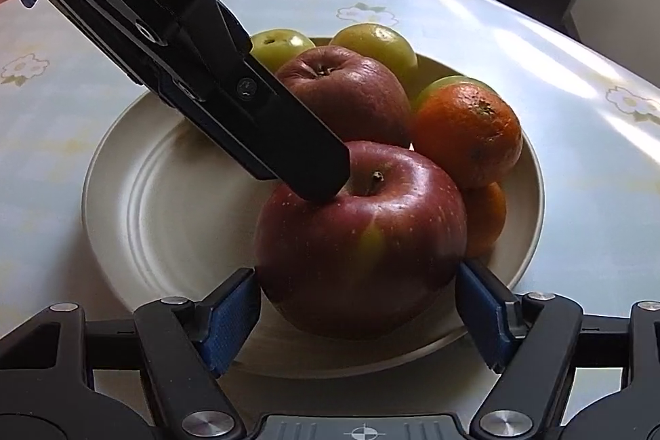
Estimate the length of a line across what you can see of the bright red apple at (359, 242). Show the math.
Real size ≈ 6.0 cm
Edges: (267, 296), (456, 187)
Apparent size = sqrt((456 - 267)^2 + (296 - 187)^2) = 218 px
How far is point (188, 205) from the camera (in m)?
0.22
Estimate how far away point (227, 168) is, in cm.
24.0
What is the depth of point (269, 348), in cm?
15.9
